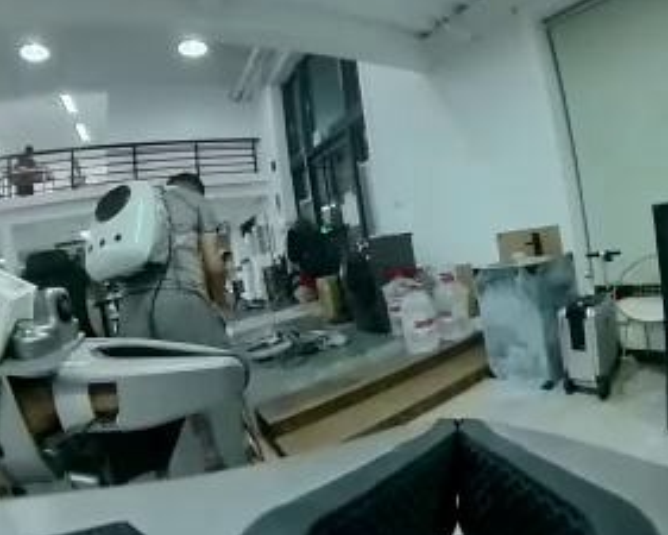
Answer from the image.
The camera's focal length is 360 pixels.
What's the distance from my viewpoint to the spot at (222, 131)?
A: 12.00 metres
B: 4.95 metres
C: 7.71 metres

C

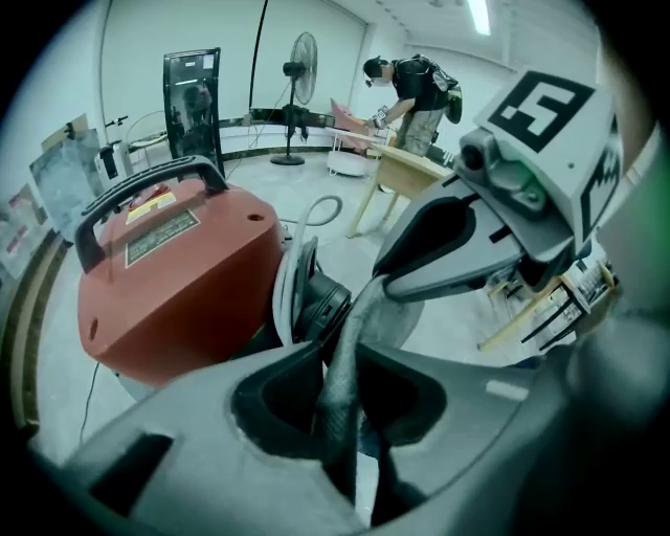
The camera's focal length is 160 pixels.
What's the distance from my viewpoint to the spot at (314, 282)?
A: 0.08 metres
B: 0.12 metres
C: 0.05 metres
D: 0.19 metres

B

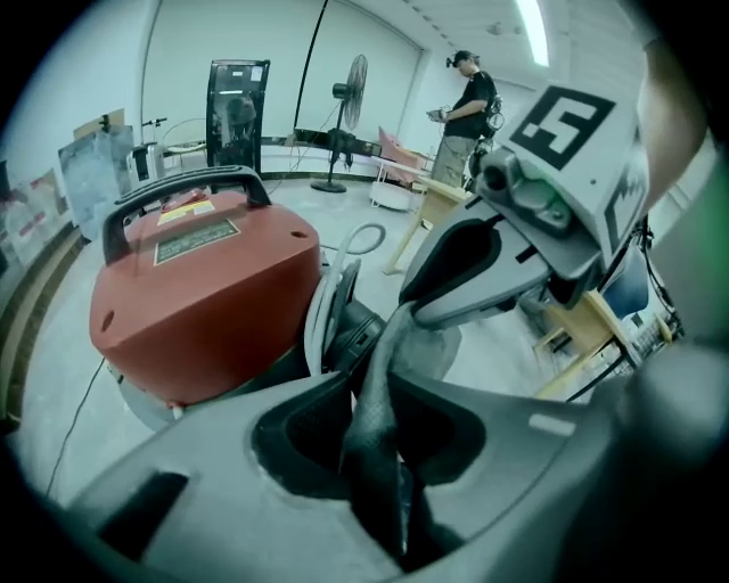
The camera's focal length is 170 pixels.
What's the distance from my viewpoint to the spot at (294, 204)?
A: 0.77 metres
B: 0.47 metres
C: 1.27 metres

C

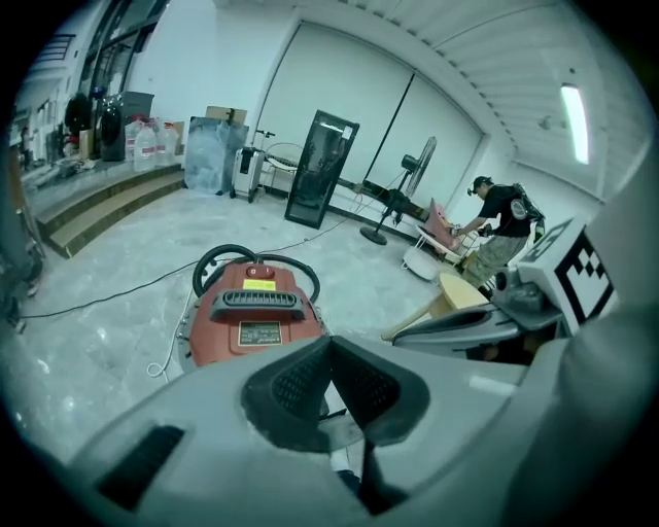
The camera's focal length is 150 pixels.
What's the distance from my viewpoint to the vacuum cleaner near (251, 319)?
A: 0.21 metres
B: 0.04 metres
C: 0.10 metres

A

